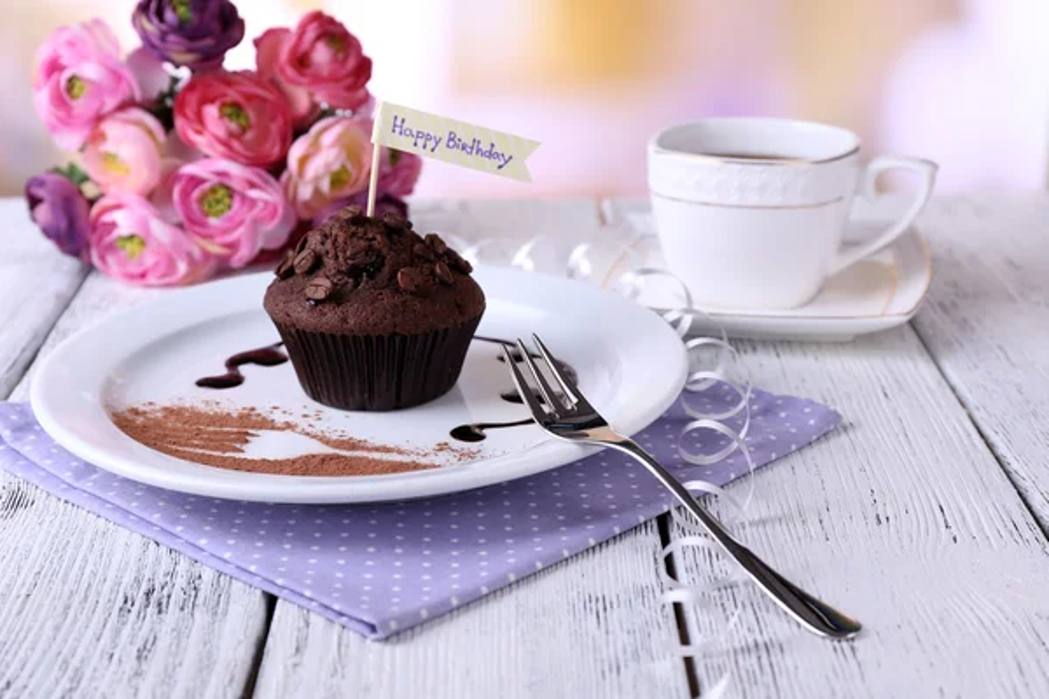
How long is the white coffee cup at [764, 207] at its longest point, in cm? Based on the photo, the length of the white coffee cup at [764, 207] is estimated at 10.1 centimeters.
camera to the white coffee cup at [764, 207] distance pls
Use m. From the viewpoint of this photo, the white coffee cup at [764, 207] is 0.673 meters away.
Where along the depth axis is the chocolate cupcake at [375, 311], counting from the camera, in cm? Measured from the camera, the chocolate cupcake at [375, 311] is 60.6 centimeters away.
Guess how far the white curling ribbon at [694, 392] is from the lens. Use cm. The range from the camera to the white curling ribbon at [694, 392] is 63.2 centimeters.
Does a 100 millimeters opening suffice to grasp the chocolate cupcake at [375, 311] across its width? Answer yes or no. Yes
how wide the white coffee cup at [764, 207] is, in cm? The white coffee cup at [764, 207] is approximately 6.9 centimeters in width.
